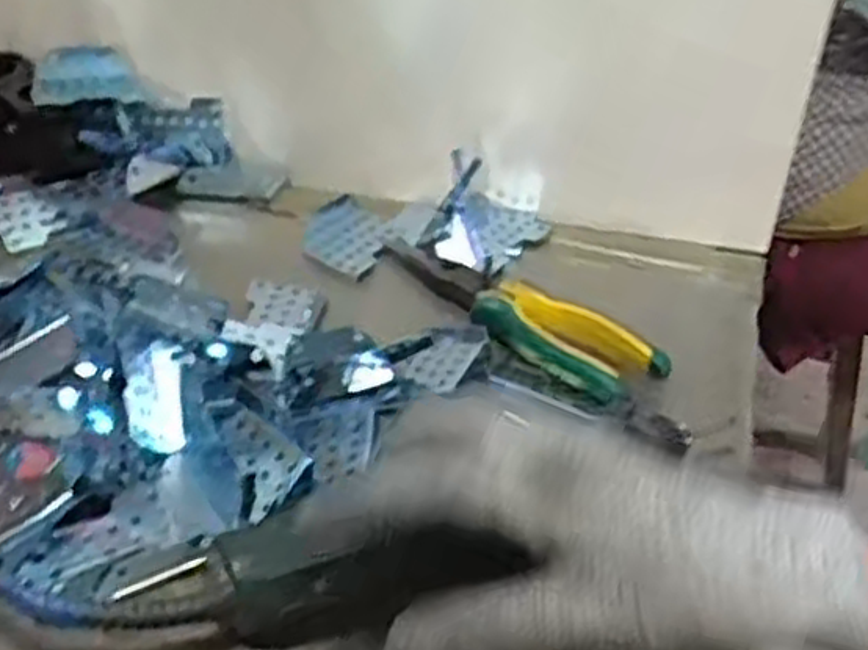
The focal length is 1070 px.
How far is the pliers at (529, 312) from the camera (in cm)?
58.2
